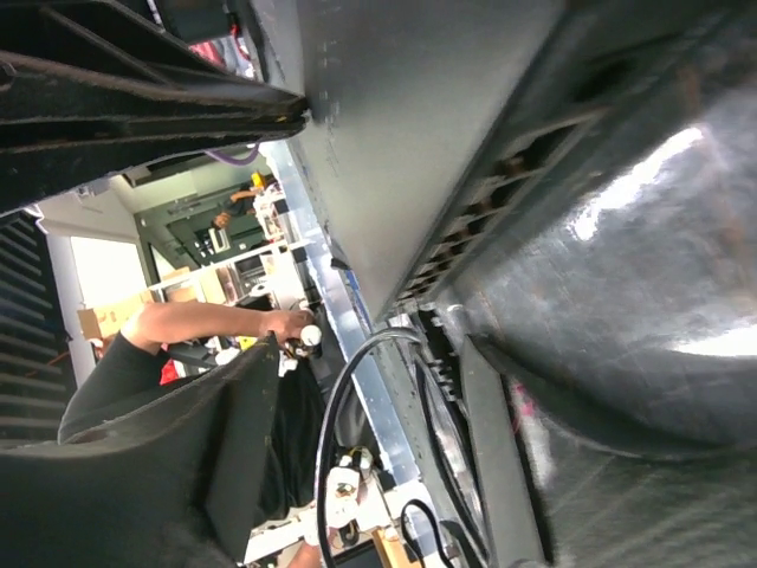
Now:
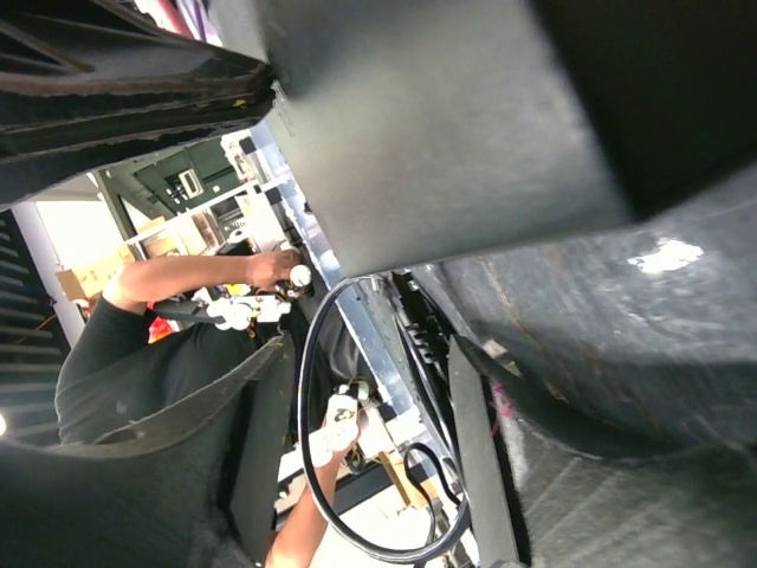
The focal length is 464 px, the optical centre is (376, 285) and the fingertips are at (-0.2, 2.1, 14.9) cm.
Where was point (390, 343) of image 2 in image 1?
[399, 399]
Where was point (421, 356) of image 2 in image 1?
[444, 394]
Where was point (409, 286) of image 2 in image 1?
[434, 323]
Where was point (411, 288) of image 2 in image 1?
[435, 324]
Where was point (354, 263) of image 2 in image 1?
[381, 292]
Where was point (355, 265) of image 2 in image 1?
[381, 293]
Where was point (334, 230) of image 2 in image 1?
[365, 260]
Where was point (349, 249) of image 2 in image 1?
[378, 277]
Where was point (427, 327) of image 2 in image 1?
[451, 363]
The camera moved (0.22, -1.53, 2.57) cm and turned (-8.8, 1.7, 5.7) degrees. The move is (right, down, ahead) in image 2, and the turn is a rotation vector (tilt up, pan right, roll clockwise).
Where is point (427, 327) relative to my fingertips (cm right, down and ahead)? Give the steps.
In image 1: (451, 363)
Lens distortion: small
Corrected for the turn = (451, 363) rotated by (8.8, -1.7, -5.7) degrees = (440, 284)
Parallax in y = 284 - 327 = -43 px
Pixels from centre = 284 - 285 = -1 px
Depth = (focal length * move down - pixels from centre * move ahead) / parallax = (464 * (-1.53) - (-1) * 2.57) / (-43) = (-709.92 - (-2.57)) / (-43) = -707.35 / (-43) = 16.4 cm
Right of the camera = (x - centre x) * depth / focal length = (427 - 376) * 16.4 / 464 = 1.8 cm
Down from the camera = (y - centre y) * depth / focal length = (327 - 285) * 16.4 / 464 = 1.5 cm
Offset = (right, down, depth) - fingertips = (1.8, 1.5, 16.4) - (-0.2, 2.1, 14.9) = (2.0, -0.6, 1.5) cm
Between the fingers? maybe
